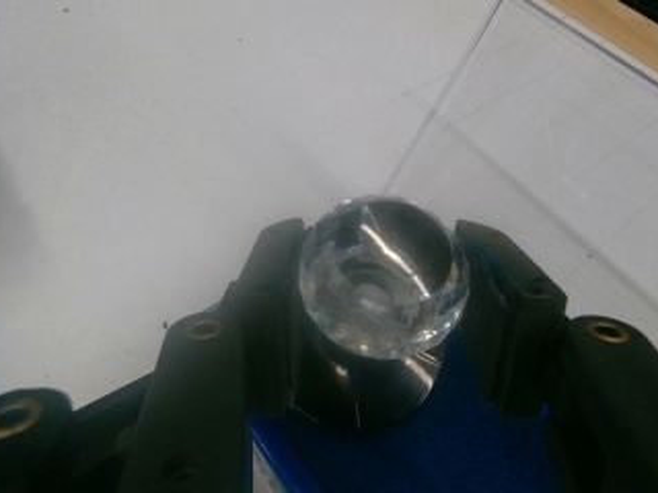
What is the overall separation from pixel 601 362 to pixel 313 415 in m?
0.074

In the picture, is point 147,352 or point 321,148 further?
point 321,148

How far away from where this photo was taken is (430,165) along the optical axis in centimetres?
20.9

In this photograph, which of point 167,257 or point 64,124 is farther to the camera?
point 64,124

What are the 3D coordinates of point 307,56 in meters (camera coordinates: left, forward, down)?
(0.012, 0.244, -0.104)

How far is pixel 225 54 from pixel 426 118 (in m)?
0.112

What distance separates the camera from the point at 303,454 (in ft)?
0.409

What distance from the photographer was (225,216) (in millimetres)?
183

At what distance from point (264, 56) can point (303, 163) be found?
0.078m

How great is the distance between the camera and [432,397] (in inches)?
5.40

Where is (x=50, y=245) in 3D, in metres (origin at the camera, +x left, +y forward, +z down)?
(0.104, 0.170, 0.000)

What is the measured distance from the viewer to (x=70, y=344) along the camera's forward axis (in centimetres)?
15.1

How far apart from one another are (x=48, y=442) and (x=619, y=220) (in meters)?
0.226

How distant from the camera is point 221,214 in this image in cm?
18.4

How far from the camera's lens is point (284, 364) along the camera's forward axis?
80mm

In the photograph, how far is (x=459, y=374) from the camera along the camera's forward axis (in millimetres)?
139
